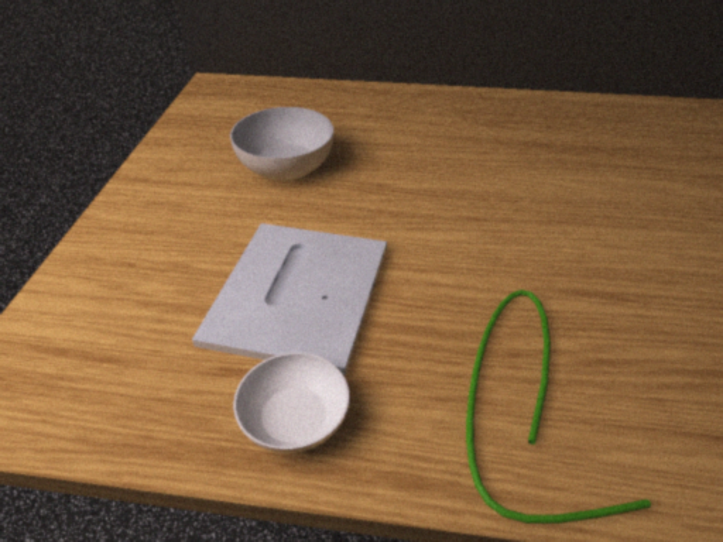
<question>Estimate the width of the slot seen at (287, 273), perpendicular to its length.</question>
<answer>approximately 2.2 centimeters</answer>
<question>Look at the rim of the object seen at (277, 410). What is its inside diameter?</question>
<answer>approximately 9.7 centimeters</answer>
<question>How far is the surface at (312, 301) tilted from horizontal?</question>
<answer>approximately 0°</answer>
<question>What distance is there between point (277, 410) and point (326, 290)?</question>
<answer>approximately 15.3 centimeters</answer>
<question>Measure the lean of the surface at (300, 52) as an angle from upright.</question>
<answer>approximately 0°</answer>
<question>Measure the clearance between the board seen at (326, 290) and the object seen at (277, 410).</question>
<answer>approximately 1.0 centimeters</answer>
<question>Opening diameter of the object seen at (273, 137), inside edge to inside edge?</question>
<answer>approximately 13.8 centimeters</answer>
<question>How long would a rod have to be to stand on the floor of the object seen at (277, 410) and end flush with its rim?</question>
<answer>approximately 2.6 centimeters</answer>
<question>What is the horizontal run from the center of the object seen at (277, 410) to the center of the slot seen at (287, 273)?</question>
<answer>approximately 18.2 centimeters</answer>
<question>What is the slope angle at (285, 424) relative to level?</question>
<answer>approximately 0°</answer>
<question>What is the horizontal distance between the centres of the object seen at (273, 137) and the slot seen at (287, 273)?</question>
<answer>approximately 24.4 centimeters</answer>
